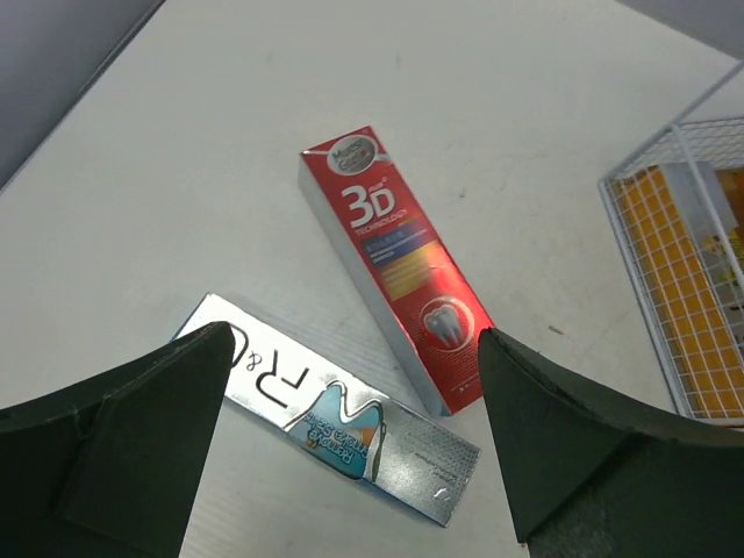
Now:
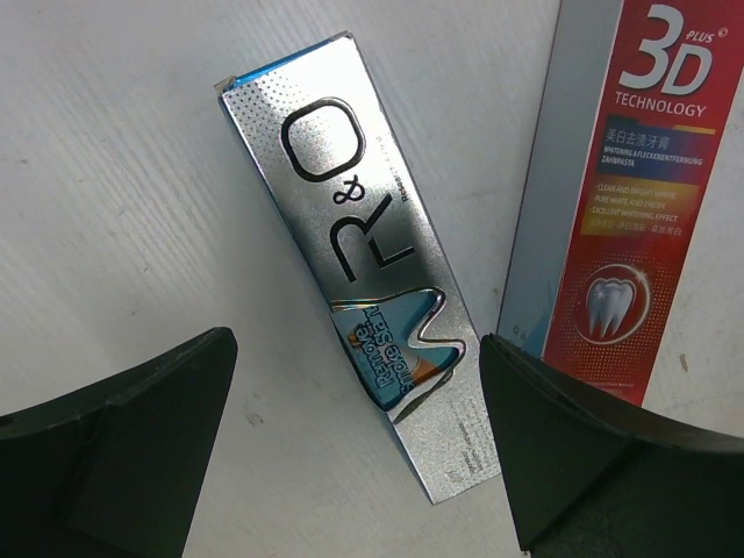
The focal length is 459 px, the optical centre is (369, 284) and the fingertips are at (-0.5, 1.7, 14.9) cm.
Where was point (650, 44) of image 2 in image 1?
[355, 204]
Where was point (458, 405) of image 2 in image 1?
[405, 443]
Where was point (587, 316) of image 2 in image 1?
[438, 338]
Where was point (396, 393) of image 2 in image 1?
[361, 460]
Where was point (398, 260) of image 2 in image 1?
[303, 379]
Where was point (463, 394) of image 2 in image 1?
[402, 435]
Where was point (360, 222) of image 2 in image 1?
[269, 372]
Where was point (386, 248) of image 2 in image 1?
[292, 376]
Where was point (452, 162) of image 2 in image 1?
[316, 317]
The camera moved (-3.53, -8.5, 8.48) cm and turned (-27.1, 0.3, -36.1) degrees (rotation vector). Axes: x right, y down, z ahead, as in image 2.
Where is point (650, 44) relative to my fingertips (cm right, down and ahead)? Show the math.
Same point in image 1: (355, 204)
Lens distortion: small
Without the rotation = (355, 204) rotated by (27.1, -0.3, 36.1) degrees = (488, -35)
Disparity in x = 488 − 650 = -162 px
Pixels from centre = 488 − 369 = 119 px
Depth = (focal length × move right − pixels from centre × move ahead) ÷ disparity = (459 × (-3.53) − 119 × 8.48) ÷ (-162) = (-1620.27 − 1009.12) ÷ (-162) = -2629.39 ÷ (-162) = 16.2 cm
Right of the camera ≈ 10.1 cm
Down from the camera ≈ -8.6 cm
From the fingertips = (right, down, depth) − fingertips = (10.1, -8.6, 16.2) − (-0.5, 1.7, 14.9) = (10.6, -10.3, 1.3) cm
Would closing now pinch that exact spot? no
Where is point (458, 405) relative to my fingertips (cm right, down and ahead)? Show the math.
Same point in image 1: (405, 443)
Lens distortion: small
Without the rotation = (405, 443) rotated by (27.1, -0.3, 36.1) degrees = (371, 224)
Disparity in y = 224 − 405 = -181 px
Pixels from centre = 224 − 284 = -60 px
Depth = (focal length × move down − pixels from centre × move ahead) ÷ disparity = (459 × (-8.5) − (-60) × 8.48) ÷ (-181) = (-3901.5 − (-508.8)) ÷ (-181) = -3392.7 ÷ (-181) = 18.7 cm
Right of the camera = (x − centre x) × depth ÷ focal length = (458 − 369) × 18.7 ÷ 459 = 3.6 cm
Down from the camera = (y − centre y) × depth ÷ focal length = (405 − 284) × 18.7 ÷ 459 = 4.9 cm
From the fingertips = (right, down, depth) − fingertips = (3.6, 4.9, 18.7) − (-0.5, 1.7, 14.9) = (4.1, 3.2, 3.8) cm
Would closing now pinch that exact spot? no
